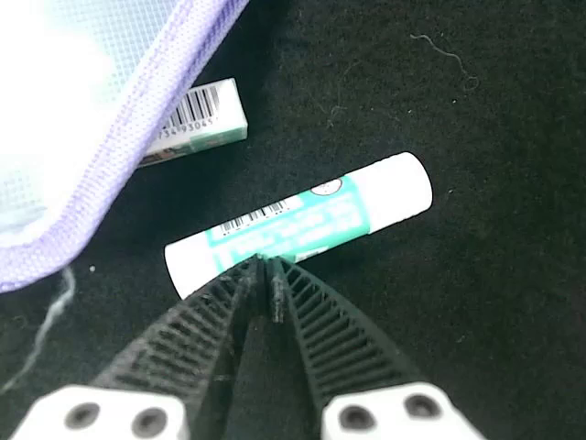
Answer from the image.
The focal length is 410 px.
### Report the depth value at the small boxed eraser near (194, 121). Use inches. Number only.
5.8

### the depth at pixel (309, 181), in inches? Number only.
6.4

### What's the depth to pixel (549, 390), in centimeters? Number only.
17.0

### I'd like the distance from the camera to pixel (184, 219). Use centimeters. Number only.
15.7

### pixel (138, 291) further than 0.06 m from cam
Yep.

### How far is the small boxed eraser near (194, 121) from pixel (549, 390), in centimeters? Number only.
17.6

